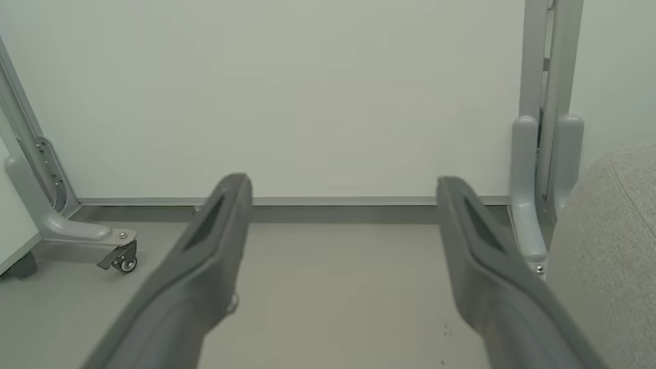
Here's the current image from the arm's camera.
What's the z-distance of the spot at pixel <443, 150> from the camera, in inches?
approximately 32.4 in
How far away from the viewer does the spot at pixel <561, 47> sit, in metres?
approximately 0.692 m
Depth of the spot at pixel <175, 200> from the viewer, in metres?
approximately 1.003 m
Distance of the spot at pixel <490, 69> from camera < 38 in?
yes
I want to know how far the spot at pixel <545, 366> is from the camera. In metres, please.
approximately 0.068 m
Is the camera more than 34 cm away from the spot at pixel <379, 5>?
yes
